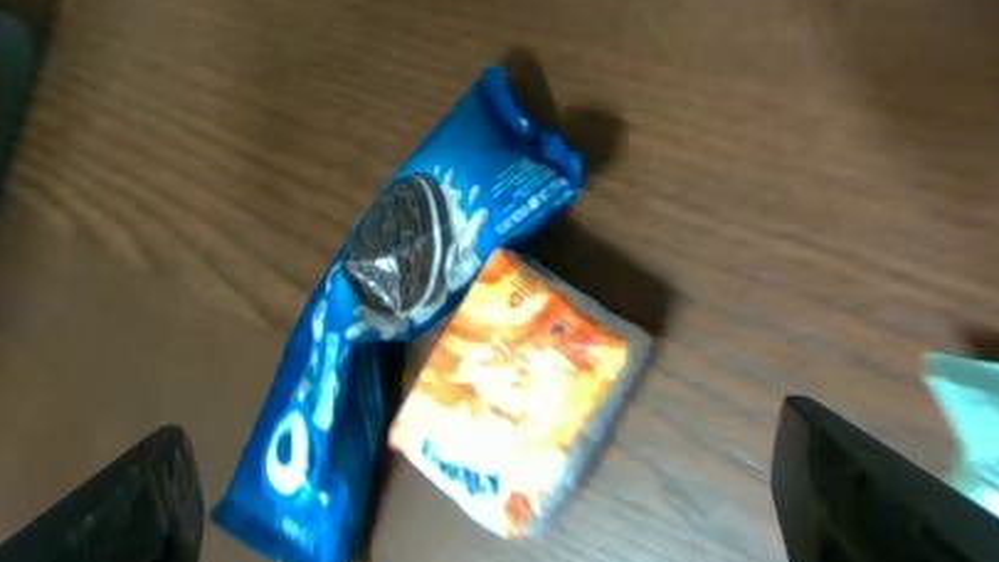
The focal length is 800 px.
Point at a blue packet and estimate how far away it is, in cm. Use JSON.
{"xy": [489, 178], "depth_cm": 24.8}
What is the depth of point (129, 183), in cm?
37.8
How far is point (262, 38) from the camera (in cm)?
35.0
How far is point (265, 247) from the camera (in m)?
0.329
